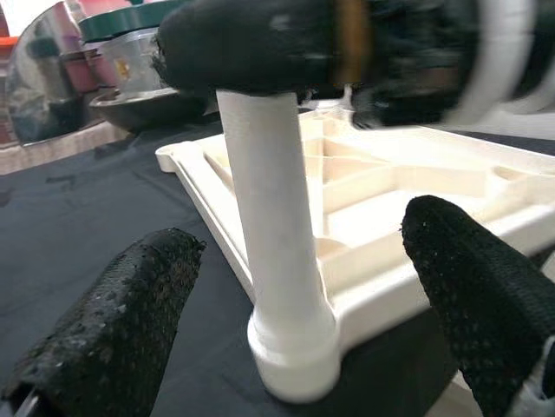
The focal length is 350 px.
(1) Is pixel [429, 273] less than 6.8 cm away from where the picture was taken?
[A] No
[B] Yes
Solution: [A] No
(2) Is pixel [132, 287] further away from the camera than pixel [120, 209]?
[A] Yes
[B] No
Solution: [B] No
(3) depth of pixel [107, 322]
[A] 5.9 cm
[B] 10.4 cm
Solution: [A] 5.9 cm
(4) In the actual world, pixel [120, 209] is how far from pixel [50, 142]?
[A] 98.1 cm
[B] 65.4 cm
Solution: [B] 65.4 cm
